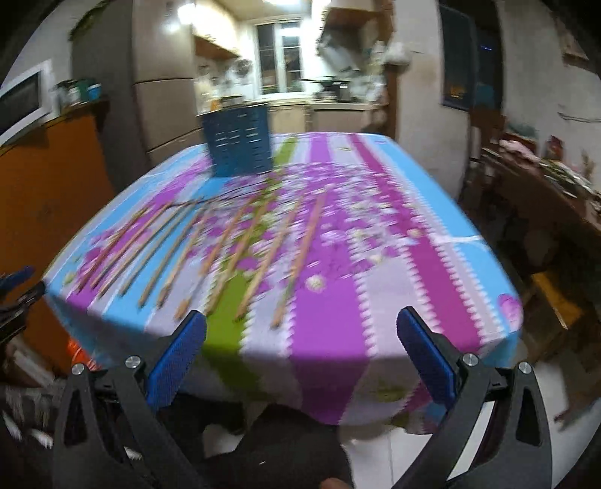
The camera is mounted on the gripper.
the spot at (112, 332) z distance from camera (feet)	0.6
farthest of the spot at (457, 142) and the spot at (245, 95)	spot at (245, 95)
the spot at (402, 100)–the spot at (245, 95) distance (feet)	8.8
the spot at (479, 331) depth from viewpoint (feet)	0.5
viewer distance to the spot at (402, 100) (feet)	4.0
